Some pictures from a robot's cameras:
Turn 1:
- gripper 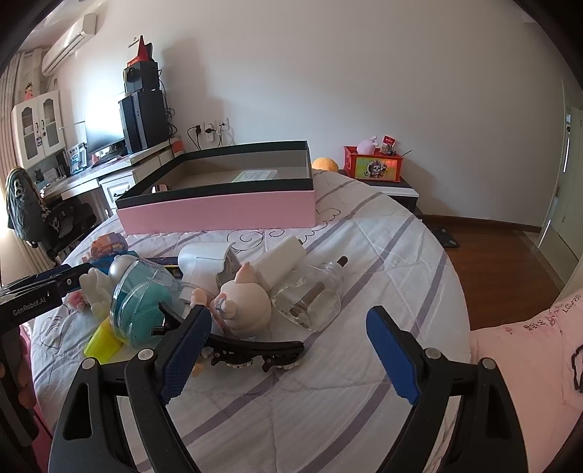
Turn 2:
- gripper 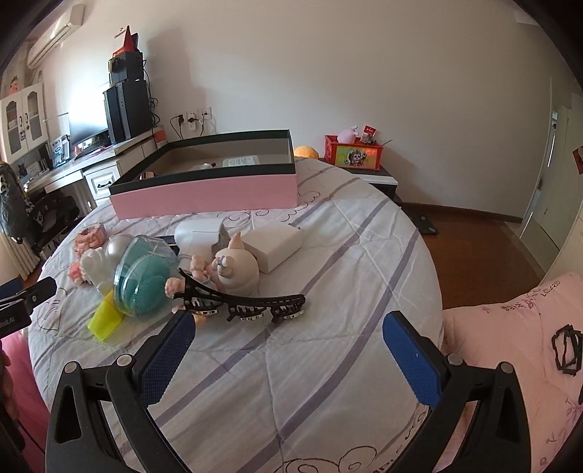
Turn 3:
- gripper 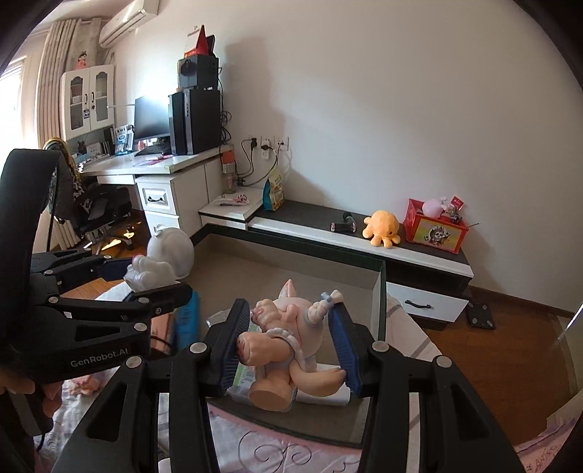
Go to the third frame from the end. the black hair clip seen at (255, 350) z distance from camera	12.0 centimeters
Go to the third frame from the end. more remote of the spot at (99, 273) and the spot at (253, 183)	the spot at (253, 183)
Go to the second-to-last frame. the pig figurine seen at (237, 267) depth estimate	16.0 centimeters
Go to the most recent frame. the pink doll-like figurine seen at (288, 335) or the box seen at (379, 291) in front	the pink doll-like figurine
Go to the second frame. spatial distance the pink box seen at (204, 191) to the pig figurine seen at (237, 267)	15.3 centimeters
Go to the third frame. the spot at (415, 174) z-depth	104.1 centimeters
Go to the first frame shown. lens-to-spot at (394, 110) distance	112.2 centimeters
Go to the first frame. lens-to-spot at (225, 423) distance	9.7 centimeters
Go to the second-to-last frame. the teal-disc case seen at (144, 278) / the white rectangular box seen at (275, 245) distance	11.4 centimeters
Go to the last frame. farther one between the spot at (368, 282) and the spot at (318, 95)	the spot at (318, 95)
